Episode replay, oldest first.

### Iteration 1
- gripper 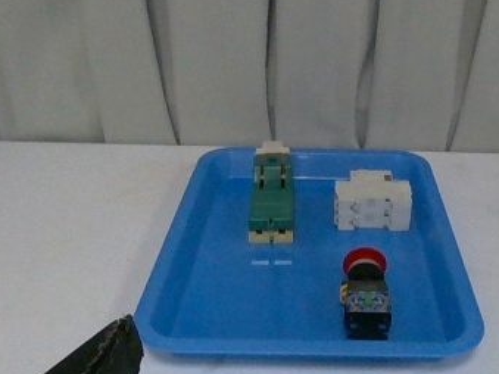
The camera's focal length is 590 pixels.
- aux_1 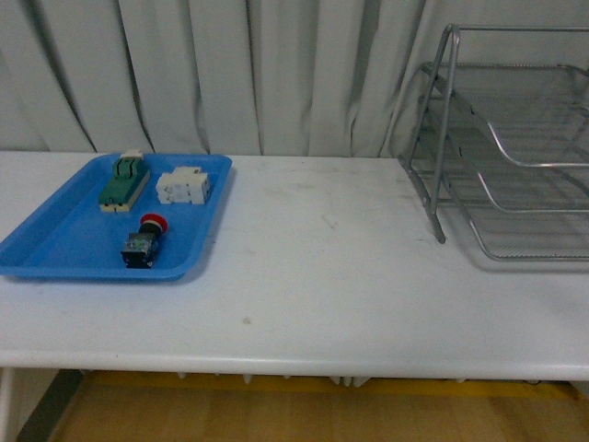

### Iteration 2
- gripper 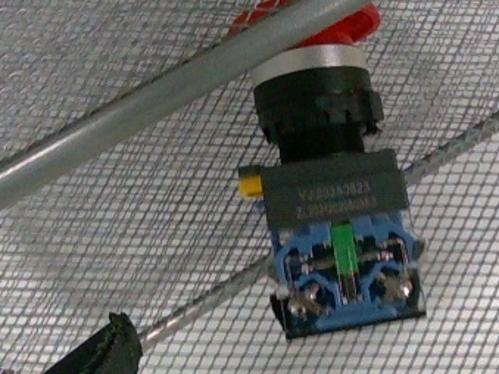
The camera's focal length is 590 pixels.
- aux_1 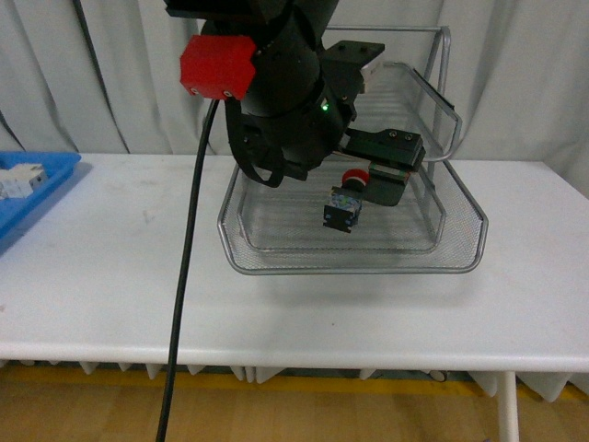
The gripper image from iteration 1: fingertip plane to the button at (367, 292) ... 29 centimeters
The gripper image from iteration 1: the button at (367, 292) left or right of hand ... right
